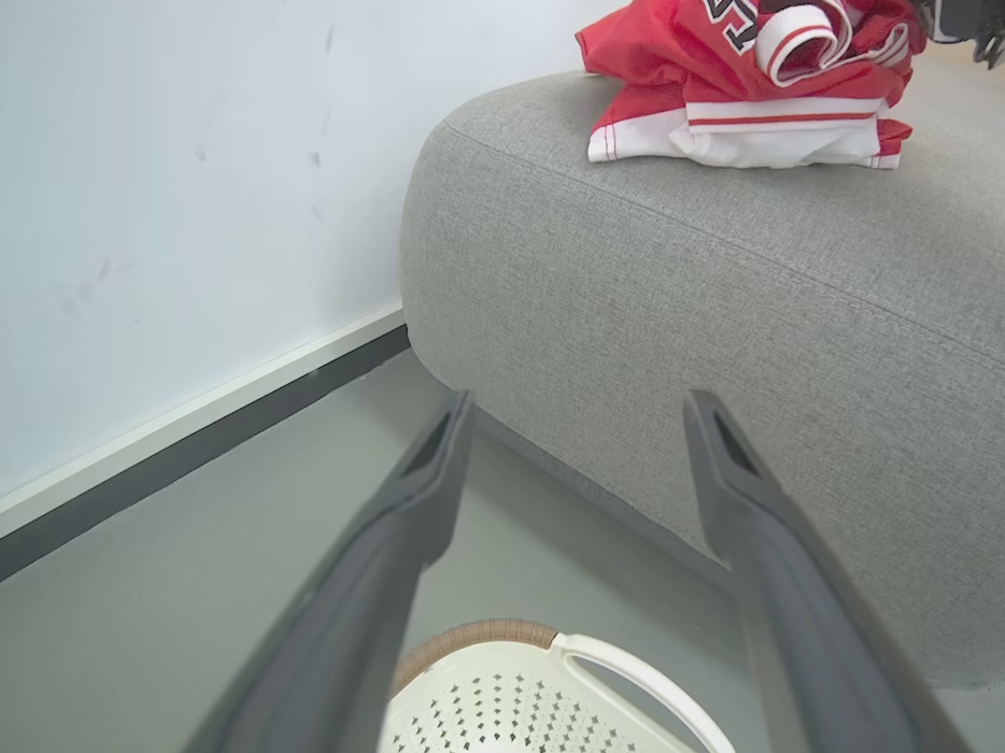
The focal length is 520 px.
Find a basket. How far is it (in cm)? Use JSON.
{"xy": [495, 692], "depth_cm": 31.7}
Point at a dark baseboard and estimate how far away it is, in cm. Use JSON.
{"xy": [174, 458], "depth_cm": 46.2}
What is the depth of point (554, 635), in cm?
28.8
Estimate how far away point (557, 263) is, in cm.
34.3
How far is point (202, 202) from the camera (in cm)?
39.5
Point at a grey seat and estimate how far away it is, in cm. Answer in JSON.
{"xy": [916, 310], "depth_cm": 26.8}
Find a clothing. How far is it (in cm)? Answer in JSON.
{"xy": [759, 62], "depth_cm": 25.5}
